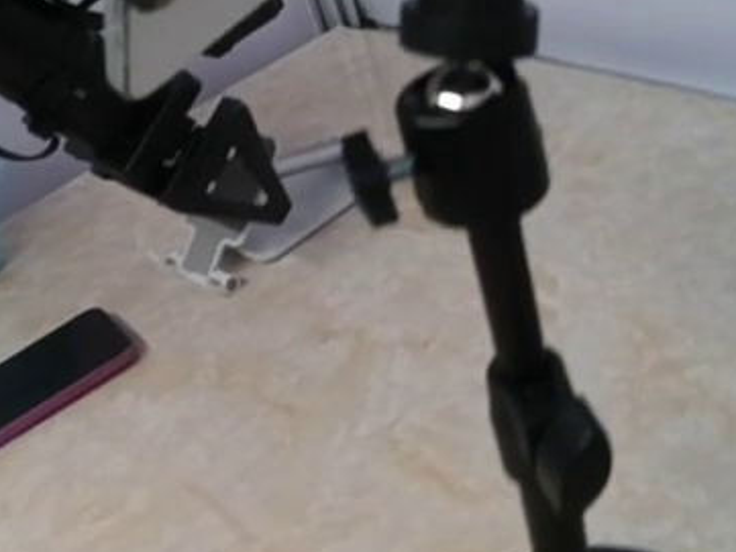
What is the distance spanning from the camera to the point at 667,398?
1.442 feet

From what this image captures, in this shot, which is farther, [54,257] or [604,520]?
[54,257]

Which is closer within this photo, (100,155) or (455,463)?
(455,463)

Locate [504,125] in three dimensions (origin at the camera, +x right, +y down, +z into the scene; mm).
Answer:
(26, -29, 200)

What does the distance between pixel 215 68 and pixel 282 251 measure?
14.40 inches

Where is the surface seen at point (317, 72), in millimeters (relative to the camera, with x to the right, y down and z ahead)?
(-41, -170, 864)

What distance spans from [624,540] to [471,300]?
18.3 centimetres

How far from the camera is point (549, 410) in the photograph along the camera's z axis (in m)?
0.232

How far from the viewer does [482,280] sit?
0.232m

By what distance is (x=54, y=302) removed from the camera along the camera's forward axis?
0.663m

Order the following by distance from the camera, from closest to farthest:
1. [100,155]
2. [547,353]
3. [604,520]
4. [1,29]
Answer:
[547,353], [604,520], [1,29], [100,155]

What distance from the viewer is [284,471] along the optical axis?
0.465m

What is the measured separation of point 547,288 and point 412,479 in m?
0.139

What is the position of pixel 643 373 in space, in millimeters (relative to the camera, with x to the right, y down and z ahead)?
(122, 42, 455)

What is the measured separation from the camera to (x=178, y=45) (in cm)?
25.1

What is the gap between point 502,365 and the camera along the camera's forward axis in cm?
24.4

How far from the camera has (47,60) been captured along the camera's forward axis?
50.7 centimetres

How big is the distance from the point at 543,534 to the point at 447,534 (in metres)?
0.140

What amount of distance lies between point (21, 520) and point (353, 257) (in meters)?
0.239

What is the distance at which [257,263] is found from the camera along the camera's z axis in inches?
24.75

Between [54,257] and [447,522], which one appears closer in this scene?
[447,522]

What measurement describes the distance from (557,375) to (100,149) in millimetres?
362

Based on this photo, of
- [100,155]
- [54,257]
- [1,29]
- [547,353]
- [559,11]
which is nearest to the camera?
[547,353]
